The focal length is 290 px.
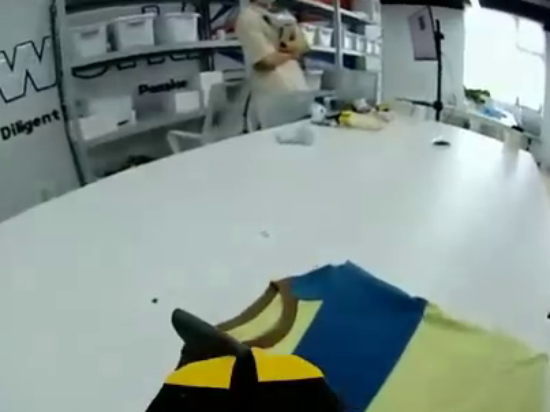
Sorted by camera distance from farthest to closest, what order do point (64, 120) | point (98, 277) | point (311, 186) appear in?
point (64, 120) → point (311, 186) → point (98, 277)

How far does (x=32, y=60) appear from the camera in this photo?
143.9 cm

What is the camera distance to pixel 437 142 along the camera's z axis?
3.684 ft

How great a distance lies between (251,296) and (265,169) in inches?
18.92

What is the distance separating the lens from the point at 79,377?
9.39 inches

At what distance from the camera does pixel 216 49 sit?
262.4 centimetres

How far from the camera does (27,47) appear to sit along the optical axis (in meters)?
1.366

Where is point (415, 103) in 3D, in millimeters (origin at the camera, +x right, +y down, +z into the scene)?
(990, -716, 1756)

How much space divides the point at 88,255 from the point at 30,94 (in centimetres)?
210.6

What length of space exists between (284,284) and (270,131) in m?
0.914

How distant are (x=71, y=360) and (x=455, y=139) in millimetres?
1603

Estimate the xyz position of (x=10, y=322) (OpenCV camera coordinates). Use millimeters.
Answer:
(-411, 180, 282)

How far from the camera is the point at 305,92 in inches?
56.56

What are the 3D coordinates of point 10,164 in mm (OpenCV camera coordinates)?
(-2017, -372, 1523)

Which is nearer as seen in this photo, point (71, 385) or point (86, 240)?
point (71, 385)

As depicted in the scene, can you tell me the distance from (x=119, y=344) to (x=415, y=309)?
15.31 inches

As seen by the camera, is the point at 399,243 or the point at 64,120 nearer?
the point at 399,243

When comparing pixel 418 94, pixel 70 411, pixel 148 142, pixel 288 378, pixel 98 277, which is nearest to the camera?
pixel 288 378

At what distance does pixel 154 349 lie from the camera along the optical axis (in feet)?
0.962

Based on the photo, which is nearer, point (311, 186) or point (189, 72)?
point (311, 186)

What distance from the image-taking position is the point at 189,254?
1.519ft

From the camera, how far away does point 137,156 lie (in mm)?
2274

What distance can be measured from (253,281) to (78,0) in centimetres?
242.0
